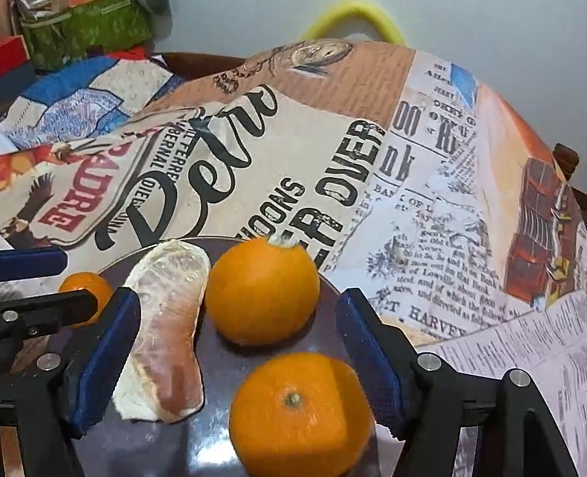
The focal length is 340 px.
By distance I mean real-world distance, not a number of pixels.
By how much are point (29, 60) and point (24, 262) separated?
1029 mm

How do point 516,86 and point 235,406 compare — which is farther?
point 516,86

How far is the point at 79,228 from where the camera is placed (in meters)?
0.24

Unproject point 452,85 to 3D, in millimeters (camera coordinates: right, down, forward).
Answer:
(243, -215, 424)

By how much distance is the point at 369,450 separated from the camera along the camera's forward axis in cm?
16.0

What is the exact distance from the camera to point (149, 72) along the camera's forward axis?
0.77m

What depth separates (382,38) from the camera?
3.607 feet

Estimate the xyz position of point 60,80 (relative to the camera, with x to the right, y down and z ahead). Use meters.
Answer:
(-0.624, -0.429, 0.689)

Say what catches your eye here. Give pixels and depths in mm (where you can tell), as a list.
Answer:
- small orange [87,283]
- dark round plate [149,465]: 142 mm
- large orange [262,288]: 173 mm
- yellow hoop [347,11]
- green bag [82,27]: 985 mm

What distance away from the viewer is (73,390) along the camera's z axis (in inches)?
2.39

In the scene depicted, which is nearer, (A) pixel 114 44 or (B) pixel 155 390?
(B) pixel 155 390

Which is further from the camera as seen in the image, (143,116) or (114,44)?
(114,44)

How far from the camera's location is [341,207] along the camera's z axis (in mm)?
299

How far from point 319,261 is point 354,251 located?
0.103 feet

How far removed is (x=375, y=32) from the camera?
108.9 cm

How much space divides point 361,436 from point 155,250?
161mm

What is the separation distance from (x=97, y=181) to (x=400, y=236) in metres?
0.28

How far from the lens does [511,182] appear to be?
34.2 centimetres
